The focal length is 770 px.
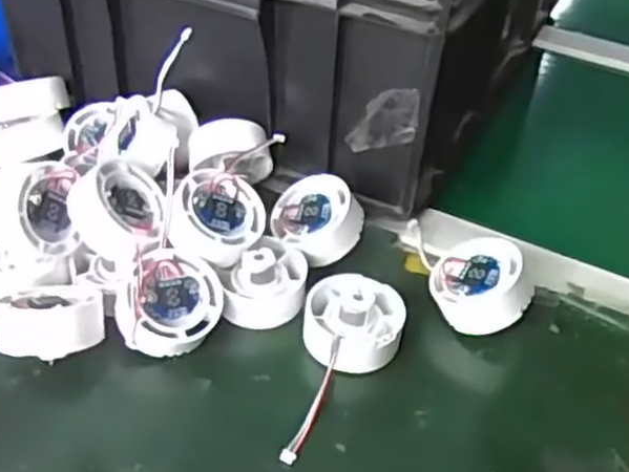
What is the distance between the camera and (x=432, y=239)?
0.504 metres

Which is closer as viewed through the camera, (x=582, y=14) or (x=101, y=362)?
(x=101, y=362)

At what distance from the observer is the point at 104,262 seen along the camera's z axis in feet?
1.456

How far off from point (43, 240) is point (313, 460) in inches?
7.61

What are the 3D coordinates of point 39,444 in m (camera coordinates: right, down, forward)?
(-0.134, 0.101, 0.375)

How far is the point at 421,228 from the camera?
1.676ft

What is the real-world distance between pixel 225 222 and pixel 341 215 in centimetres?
7.2

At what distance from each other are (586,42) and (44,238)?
21.79 inches

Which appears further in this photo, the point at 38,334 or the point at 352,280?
the point at 352,280

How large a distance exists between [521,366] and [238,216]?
18.1 centimetres

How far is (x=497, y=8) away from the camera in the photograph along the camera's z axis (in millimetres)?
548

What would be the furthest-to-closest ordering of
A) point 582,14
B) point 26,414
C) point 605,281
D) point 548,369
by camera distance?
point 582,14, point 605,281, point 548,369, point 26,414

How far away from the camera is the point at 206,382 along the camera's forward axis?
1.363 feet

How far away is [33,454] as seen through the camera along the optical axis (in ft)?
1.212

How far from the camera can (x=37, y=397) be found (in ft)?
1.302

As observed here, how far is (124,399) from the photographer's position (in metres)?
0.406

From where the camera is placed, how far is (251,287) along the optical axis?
44.3 centimetres

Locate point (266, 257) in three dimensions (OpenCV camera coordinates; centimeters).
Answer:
(-2.8, 1.2, 44.1)

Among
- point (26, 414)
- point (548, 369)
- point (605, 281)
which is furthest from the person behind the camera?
point (605, 281)

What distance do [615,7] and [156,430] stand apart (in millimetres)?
842

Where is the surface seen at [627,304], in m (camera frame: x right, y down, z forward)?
(0.193, 0.042, 0.473)

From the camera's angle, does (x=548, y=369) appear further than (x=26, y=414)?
Yes

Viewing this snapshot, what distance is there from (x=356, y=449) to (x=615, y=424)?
0.139m
